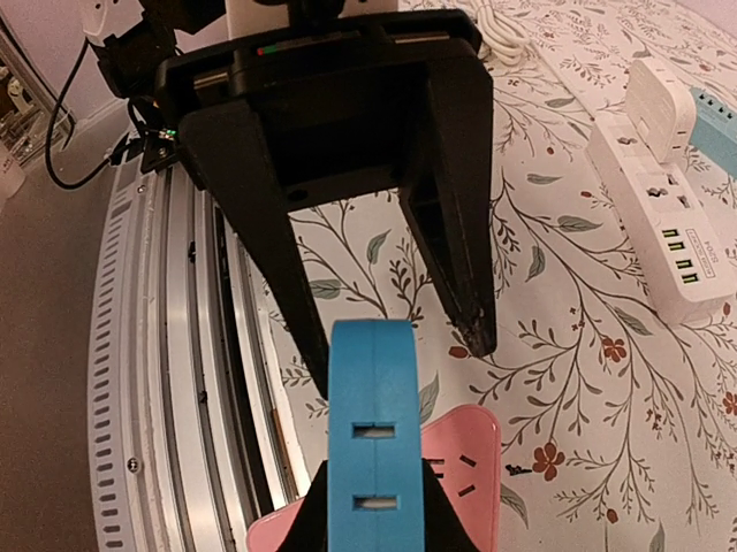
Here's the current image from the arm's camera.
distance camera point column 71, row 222 14.7 inches
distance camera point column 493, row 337 4.0 inches
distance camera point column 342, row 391 2.7 inches
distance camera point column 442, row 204 4.1 inches
